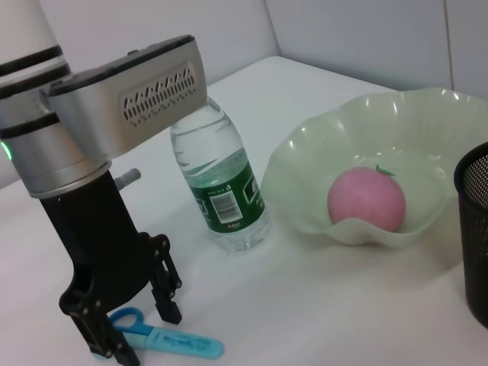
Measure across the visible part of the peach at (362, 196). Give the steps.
Real size ≈ 6.2 cm
Edge pixels: (329, 192), (406, 203)
Size in the image = √((406 - 329)² + (203 - 192)²) = 78 px
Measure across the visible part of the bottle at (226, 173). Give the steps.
Real size ≈ 5.8 cm
Edge pixels: (191, 190), (249, 162)
Size in the image = √((249 - 191)² + (190 - 162)²) = 64 px
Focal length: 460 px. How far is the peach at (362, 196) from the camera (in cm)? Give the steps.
Distance = focal length · real size / size in the image = 460 · 6.2 / 78 = 36.6 cm
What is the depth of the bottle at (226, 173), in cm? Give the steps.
Distance = focal length · real size / size in the image = 460 · 5.8 / 64 = 41.7 cm
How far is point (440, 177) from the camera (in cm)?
43.2
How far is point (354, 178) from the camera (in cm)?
37.7
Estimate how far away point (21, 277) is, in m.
0.525
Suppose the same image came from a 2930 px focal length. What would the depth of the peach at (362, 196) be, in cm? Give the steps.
Distance = focal length · real size / size in the image = 2930 · 6.2 / 78 = 232.9 cm
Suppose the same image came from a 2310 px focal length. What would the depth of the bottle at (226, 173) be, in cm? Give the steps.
Distance = focal length · real size / size in the image = 2310 · 5.8 / 64 = 209.3 cm
